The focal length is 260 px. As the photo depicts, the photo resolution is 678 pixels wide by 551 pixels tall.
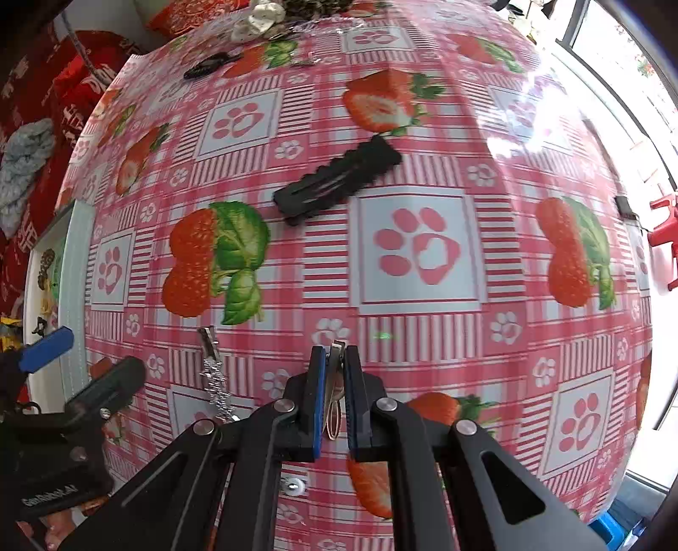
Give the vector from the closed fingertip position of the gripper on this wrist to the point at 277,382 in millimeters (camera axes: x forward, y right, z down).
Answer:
(7, -31, 15)

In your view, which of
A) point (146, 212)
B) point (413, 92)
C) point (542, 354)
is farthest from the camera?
point (146, 212)

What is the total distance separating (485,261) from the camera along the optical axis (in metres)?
0.13

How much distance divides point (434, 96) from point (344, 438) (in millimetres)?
245

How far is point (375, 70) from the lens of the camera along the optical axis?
164 millimetres

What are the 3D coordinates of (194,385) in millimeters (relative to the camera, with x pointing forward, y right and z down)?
(145, -90, 63)

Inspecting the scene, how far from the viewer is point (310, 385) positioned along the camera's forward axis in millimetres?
85

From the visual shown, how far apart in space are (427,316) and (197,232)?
15.6 cm

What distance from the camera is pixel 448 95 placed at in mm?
149

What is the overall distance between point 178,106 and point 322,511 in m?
0.39

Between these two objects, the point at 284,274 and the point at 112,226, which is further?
the point at 112,226

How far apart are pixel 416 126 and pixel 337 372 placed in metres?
0.17

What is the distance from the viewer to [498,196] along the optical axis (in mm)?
131

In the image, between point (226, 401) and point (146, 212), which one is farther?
point (146, 212)

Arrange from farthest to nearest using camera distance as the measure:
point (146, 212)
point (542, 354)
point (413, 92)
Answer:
point (146, 212) → point (413, 92) → point (542, 354)

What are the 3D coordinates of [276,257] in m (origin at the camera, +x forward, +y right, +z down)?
(0.148, -0.032, -0.019)

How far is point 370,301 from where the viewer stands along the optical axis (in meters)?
0.14

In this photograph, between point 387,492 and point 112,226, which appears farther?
point 112,226

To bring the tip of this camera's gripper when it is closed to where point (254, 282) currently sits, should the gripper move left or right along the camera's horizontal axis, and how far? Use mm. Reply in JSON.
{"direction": "left", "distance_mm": 46}

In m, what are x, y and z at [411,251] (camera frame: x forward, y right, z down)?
(0.135, 0.043, -0.020)

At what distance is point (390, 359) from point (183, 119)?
285mm

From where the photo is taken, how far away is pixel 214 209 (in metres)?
0.16

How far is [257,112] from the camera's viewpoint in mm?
174

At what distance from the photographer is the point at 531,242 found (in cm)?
12.4

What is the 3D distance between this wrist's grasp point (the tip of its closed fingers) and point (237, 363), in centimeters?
5.9

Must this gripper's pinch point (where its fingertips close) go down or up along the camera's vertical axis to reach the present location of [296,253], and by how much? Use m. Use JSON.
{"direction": "up", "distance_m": 0.057}

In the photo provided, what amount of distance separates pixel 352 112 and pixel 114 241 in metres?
0.24
